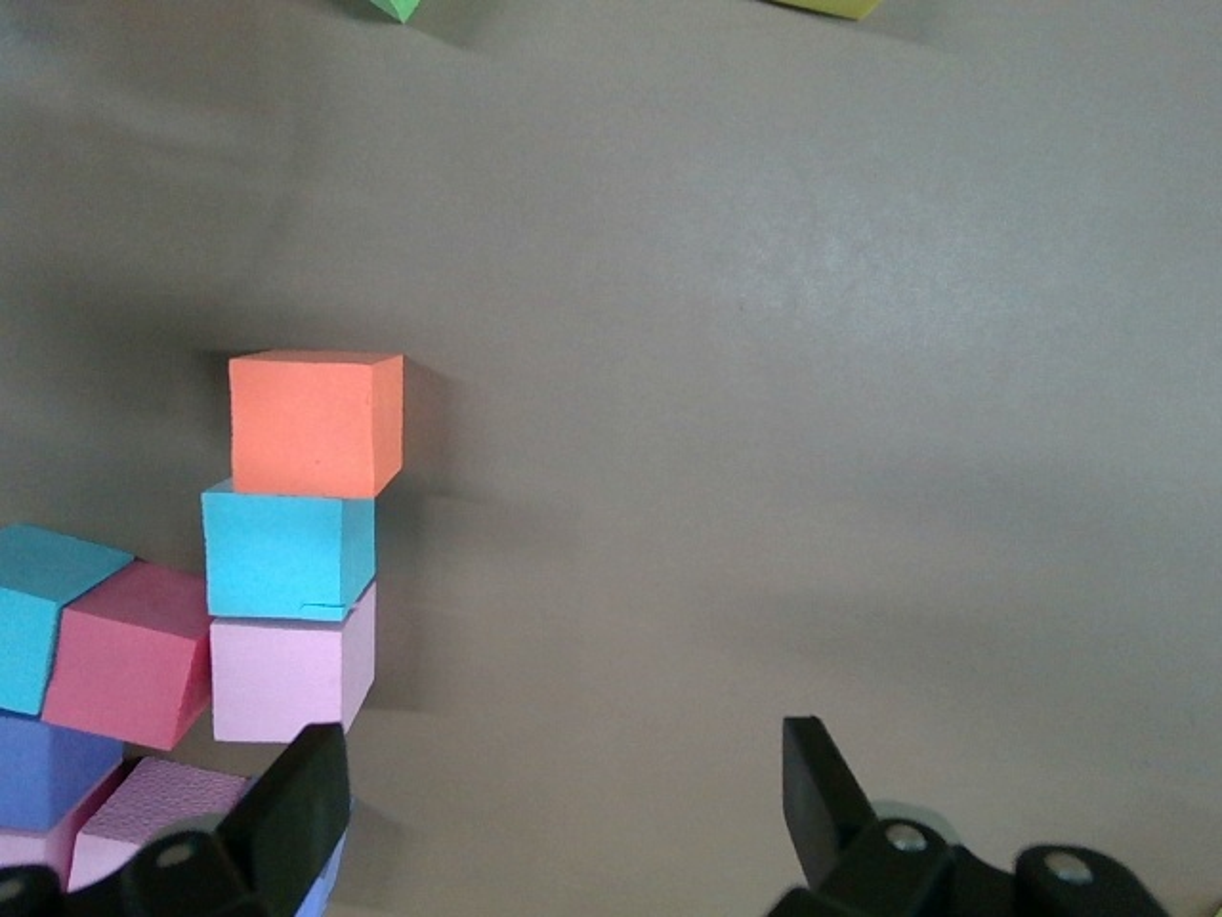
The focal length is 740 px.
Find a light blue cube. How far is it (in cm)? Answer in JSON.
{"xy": [294, 558], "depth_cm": 33.2}
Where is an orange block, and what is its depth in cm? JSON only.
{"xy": [316, 411], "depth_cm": 31.8}
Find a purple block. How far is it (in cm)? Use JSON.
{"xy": [287, 677], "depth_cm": 34.0}
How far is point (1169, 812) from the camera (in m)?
0.47
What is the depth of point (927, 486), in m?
0.41
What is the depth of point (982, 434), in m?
0.40
